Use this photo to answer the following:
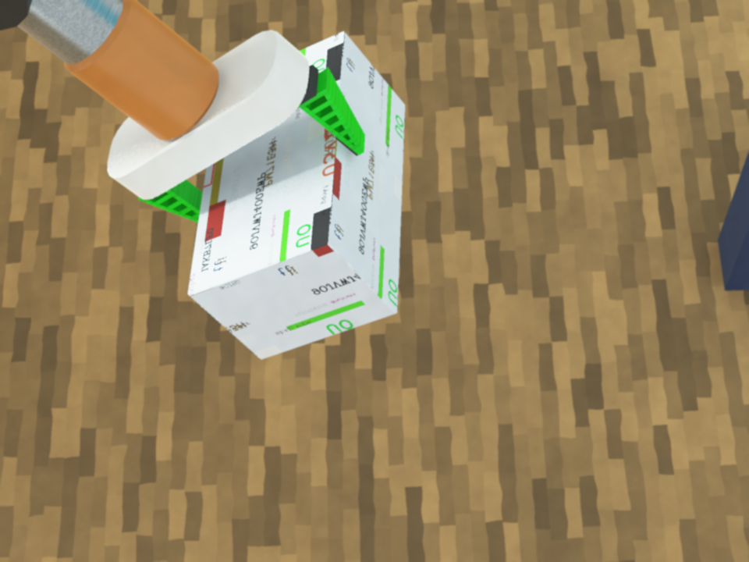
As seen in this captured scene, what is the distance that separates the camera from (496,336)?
2.088 m

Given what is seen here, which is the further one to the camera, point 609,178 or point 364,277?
point 609,178

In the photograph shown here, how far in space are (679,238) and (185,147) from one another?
56.55 inches

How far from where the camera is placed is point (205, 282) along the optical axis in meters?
0.815

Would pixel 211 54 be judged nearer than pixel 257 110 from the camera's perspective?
No

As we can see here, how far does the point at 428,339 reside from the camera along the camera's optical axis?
2.090 m

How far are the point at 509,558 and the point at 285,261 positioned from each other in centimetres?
123.4

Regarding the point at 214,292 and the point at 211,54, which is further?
the point at 211,54

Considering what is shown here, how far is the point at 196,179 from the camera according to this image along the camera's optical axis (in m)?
2.215

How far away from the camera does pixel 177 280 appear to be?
2.144 metres

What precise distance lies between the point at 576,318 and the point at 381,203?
128.0cm

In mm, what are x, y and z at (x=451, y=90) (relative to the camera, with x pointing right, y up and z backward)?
(113, 281, -2267)

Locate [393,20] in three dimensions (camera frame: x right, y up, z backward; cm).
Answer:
(2.9, 39.4, -232.6)

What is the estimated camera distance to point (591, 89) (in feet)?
7.410

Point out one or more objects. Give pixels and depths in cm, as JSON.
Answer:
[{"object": "box", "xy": [306, 219], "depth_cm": 79.9}]

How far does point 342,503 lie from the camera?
199.1 centimetres

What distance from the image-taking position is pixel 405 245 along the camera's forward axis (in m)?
2.155

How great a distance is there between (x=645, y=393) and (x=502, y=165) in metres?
0.397
